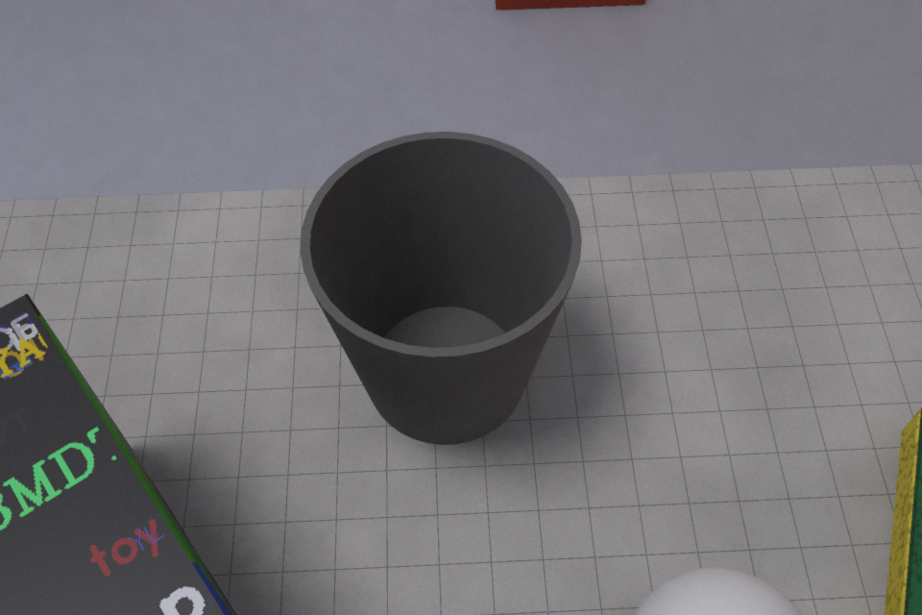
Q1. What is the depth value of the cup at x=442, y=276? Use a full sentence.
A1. The cup at x=442, y=276 has a depth from the camera of 37.3 cm.

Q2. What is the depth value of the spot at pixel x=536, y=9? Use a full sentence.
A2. The spot at pixel x=536, y=9 has a depth from the camera of 170.3 cm.

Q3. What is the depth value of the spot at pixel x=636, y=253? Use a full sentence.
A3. The spot at pixel x=636, y=253 has a depth from the camera of 40.5 cm.

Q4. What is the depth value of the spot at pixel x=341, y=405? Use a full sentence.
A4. The spot at pixel x=341, y=405 has a depth from the camera of 36.7 cm.

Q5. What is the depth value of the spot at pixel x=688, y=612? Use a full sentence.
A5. The spot at pixel x=688, y=612 has a depth from the camera of 27.3 cm.

